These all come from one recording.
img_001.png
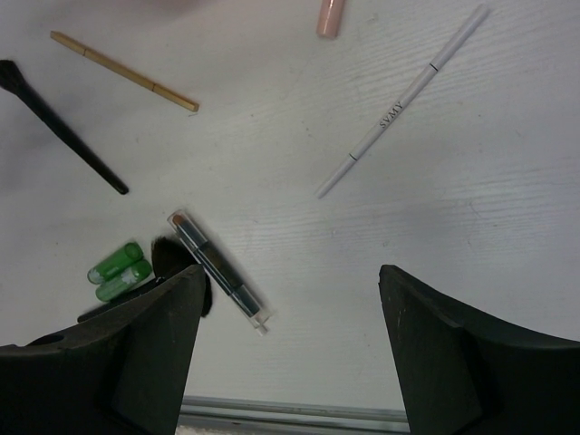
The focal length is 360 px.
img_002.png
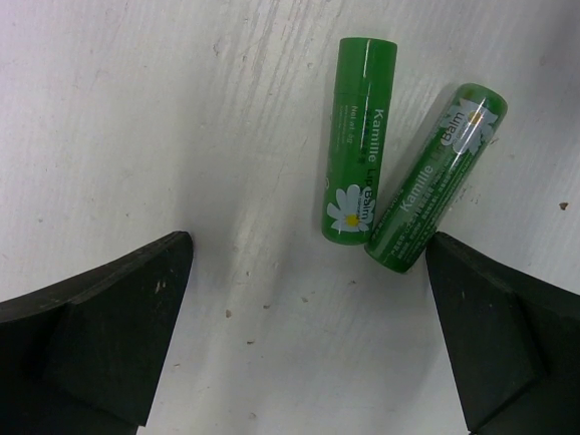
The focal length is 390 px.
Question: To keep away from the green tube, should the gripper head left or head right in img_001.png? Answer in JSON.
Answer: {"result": "right"}

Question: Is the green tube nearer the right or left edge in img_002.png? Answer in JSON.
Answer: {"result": "right"}

